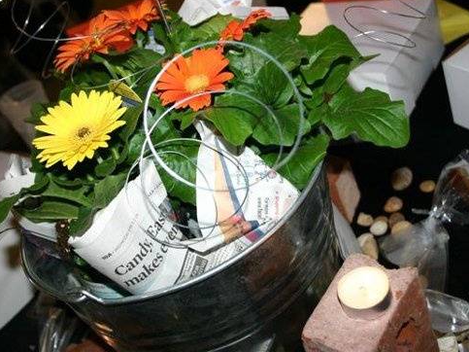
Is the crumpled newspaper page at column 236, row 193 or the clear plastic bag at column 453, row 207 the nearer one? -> The crumpled newspaper page
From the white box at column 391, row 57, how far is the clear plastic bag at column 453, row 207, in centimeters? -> 17.5 centimetres
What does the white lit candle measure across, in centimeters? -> 3.9 centimetres
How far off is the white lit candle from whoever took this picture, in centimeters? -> 63.0 centimetres
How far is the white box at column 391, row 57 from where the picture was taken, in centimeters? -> 91.5 centimetres
